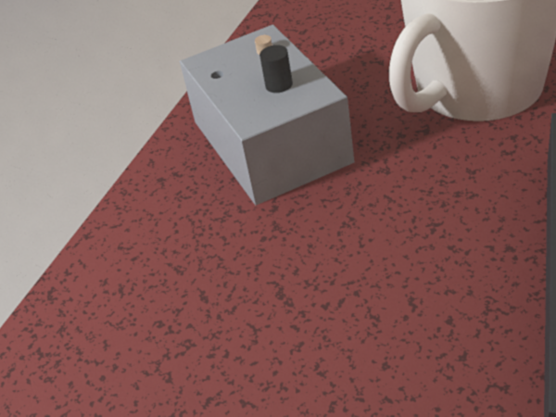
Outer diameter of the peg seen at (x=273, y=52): 1.4 centimetres
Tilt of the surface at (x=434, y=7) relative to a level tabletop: 87 degrees
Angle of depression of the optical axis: 43 degrees
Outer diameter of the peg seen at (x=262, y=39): 0.9 centimetres
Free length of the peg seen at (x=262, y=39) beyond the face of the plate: 0.7 centimetres
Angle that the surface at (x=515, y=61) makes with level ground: 84 degrees
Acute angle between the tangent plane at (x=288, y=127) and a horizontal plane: 89 degrees
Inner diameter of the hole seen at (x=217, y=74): 0.7 centimetres
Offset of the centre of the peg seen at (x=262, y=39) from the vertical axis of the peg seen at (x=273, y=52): 3.3 centimetres
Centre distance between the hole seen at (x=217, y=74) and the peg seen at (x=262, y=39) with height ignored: 3.0 centimetres
